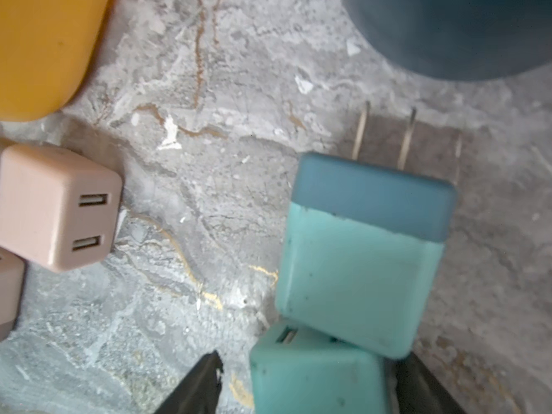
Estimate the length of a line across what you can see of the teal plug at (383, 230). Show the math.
Actual span: about 4.1 cm
Opposite edges: (290, 206), (443, 246)
Span in the image = sqrt((443 - 290)^2 + (246 - 206)^2) = 158 px
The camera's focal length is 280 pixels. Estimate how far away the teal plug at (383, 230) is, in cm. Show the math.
Depth = focal length * actual span / span in the image = 280 * 4.1 / 158 = 7.3 cm
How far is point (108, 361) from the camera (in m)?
0.14
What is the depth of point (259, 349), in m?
0.09
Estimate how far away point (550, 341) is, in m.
0.09
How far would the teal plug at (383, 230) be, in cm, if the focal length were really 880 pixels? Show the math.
Depth = focal length * actual span / span in the image = 880 * 4.1 / 158 = 22.8 cm
